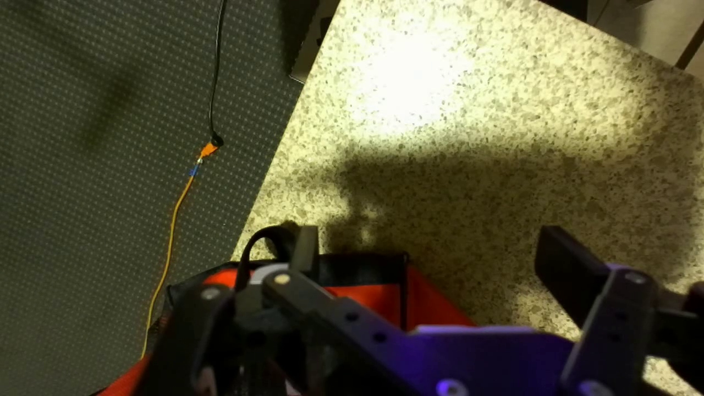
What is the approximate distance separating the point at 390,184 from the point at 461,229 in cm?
7.5

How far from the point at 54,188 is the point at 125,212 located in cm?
28.8

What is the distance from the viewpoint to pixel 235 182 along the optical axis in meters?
1.43

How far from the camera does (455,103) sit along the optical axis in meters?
0.34

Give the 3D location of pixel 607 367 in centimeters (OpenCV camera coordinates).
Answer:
(4.7, 3.1, 7.5)

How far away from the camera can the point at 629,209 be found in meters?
0.34

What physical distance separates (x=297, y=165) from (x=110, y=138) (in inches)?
53.88

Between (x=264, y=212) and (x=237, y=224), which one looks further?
(x=237, y=224)

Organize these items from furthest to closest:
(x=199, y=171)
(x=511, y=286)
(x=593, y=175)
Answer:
(x=199, y=171) > (x=511, y=286) > (x=593, y=175)

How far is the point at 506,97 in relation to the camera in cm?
33.6

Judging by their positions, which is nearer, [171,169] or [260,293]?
[260,293]

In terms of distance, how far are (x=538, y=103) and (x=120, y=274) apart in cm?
165.2

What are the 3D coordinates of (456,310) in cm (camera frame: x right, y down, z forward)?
(8.5, 9.3, 33.7)

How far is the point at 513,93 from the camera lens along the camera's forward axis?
13.17 inches

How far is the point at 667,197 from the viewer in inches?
13.14

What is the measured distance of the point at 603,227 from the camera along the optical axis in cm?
34.6

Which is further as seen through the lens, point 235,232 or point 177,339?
point 235,232

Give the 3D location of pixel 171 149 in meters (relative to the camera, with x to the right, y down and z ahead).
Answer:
(-0.649, -0.175, 1.433)

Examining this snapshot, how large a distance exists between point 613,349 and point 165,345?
94 mm

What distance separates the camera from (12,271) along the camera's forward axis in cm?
160.6

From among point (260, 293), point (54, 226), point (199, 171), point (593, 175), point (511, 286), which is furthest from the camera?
point (54, 226)

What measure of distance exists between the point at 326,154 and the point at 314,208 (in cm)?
5.2

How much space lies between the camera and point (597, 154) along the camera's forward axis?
0.34m
